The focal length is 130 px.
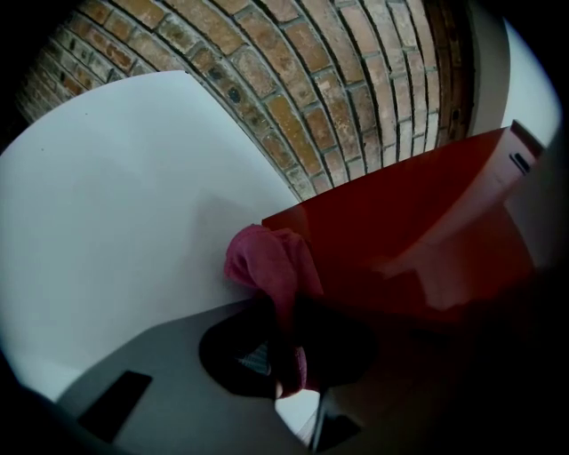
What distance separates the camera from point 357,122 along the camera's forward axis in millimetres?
249

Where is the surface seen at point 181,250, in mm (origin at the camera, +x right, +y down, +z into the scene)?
(-86, 18, 97)

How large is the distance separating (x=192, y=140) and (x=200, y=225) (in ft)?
0.373

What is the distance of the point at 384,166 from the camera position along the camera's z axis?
0.350 meters

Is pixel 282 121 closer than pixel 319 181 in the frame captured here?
Yes

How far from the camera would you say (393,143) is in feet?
0.926

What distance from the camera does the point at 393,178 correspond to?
0.373 ft

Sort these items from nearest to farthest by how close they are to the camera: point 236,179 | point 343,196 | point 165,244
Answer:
point 165,244 < point 343,196 < point 236,179

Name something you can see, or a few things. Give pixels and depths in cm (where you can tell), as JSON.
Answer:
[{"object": "pink cloth", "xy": [266, 262], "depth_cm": 10.1}, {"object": "white panel", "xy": [133, 195]}]

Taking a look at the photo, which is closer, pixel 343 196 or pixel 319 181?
pixel 343 196

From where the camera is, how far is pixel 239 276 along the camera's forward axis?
0.359 feet

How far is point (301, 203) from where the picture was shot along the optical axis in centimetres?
16.4

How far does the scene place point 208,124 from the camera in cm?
16.6

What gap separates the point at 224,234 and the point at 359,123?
37.7 centimetres

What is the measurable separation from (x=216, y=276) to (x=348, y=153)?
0.407 metres

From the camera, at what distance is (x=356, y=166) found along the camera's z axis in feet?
1.168

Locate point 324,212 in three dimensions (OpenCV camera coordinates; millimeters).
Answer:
(45, -18, 144)

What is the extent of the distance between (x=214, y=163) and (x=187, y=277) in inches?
5.84
